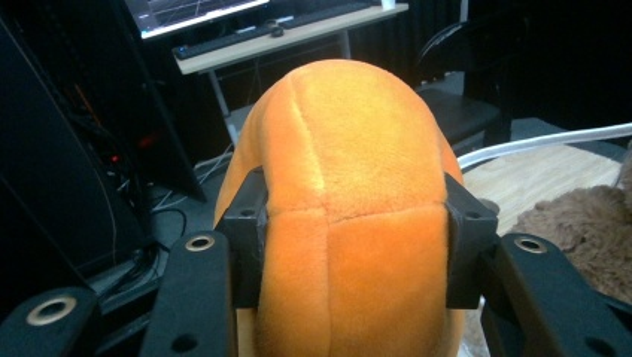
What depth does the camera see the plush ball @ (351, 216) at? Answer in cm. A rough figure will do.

8cm

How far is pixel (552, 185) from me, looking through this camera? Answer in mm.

515mm

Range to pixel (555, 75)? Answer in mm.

1385mm

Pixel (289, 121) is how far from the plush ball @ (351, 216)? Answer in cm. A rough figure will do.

3cm

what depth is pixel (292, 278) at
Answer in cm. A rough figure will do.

8cm

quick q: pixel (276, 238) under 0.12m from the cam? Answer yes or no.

yes

